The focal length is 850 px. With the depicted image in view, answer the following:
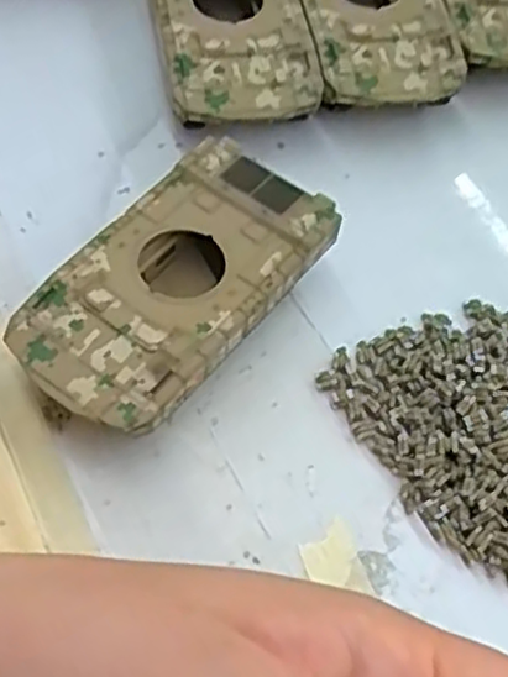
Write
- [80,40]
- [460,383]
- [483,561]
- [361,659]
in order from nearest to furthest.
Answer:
[361,659]
[483,561]
[460,383]
[80,40]

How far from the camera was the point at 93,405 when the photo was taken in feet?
0.722

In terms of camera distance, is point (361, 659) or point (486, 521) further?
point (486, 521)

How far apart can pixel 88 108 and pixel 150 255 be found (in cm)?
8.3

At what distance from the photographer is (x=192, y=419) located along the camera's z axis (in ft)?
0.797

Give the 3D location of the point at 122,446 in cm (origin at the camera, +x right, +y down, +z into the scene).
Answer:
(-3.7, 3.0, 23.7)

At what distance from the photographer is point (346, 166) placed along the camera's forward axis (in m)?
0.304

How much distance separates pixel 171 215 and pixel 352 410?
7.8 cm

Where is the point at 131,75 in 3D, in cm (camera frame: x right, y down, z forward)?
(-4.4, -9.3, 31.6)

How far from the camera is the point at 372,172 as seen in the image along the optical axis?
0.306 meters

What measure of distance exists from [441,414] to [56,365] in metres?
0.108

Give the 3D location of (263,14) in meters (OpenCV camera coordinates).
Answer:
(0.003, -0.110, 0.308)

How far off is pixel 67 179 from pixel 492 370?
15.0cm

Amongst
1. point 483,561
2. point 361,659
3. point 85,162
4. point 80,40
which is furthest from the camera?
point 80,40

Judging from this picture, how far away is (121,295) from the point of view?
23.7 cm

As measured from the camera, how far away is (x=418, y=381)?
0.820ft

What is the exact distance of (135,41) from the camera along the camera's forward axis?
329 mm

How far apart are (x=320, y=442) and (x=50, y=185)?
12.5 centimetres

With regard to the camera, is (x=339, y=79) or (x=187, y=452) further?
(x=339, y=79)

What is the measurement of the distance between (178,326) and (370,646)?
112 mm

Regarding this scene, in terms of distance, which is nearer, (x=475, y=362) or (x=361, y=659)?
(x=361, y=659)

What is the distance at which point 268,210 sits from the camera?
257 millimetres

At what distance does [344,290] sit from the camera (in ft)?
0.898
